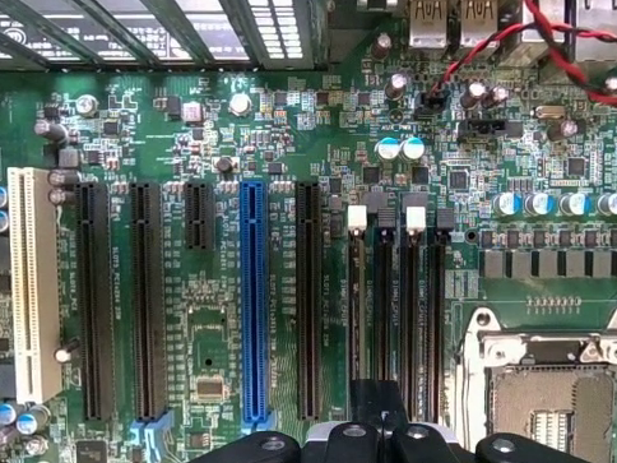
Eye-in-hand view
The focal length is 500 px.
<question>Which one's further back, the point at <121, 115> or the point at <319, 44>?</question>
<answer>The point at <121, 115></answer>
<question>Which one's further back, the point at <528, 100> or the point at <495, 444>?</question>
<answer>The point at <528, 100></answer>
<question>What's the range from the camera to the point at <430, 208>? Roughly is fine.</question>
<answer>Approximately 0.19 m</answer>
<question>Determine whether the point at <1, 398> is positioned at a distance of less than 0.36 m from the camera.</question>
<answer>Yes</answer>
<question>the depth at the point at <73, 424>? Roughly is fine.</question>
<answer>Approximately 0.20 m</answer>
